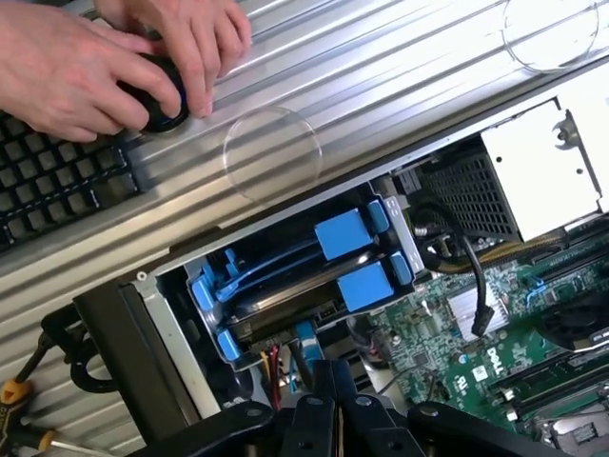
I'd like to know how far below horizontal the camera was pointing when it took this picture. 89°
